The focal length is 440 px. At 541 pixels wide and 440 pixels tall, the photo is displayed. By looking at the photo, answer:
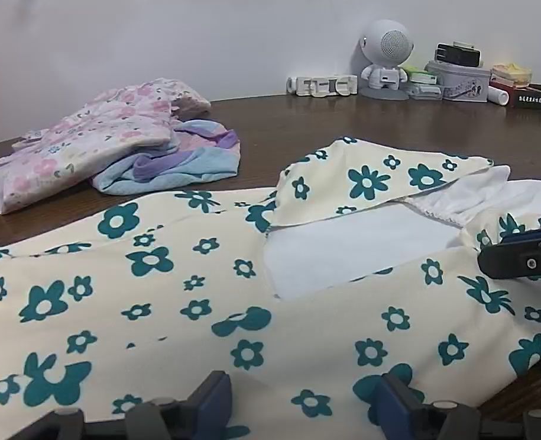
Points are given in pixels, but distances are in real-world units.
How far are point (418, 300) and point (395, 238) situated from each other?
86mm

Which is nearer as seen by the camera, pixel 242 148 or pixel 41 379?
pixel 41 379

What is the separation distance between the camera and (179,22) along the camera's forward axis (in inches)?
23.79

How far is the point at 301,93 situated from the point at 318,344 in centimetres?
56.1

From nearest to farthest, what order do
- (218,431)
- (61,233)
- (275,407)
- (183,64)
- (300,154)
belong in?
(218,431), (275,407), (61,233), (300,154), (183,64)

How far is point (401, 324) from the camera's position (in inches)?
7.05

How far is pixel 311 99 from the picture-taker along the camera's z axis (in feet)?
2.150

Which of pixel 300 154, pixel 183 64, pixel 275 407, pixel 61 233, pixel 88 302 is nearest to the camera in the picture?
pixel 275 407

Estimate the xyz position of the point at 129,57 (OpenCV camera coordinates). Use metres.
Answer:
(-0.211, -0.246, 0.606)

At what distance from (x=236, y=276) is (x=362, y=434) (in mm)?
112

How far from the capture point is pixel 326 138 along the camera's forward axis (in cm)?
47.2

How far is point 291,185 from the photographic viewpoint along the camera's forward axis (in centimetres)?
28.7

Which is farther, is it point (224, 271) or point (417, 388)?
point (224, 271)

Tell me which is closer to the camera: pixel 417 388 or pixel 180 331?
pixel 417 388

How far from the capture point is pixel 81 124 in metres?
0.451

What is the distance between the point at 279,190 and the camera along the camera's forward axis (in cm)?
28.7

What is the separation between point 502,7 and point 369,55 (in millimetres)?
348

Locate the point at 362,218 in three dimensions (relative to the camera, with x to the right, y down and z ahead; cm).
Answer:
(6.2, -0.1, 29.4)

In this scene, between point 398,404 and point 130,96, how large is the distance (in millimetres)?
487

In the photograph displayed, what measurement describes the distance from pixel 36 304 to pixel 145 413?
0.531 ft

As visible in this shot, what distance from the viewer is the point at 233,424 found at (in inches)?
5.49

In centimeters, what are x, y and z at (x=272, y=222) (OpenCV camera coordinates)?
(0.1, 0.2, 27.7)

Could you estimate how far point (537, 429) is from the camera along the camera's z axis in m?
0.073
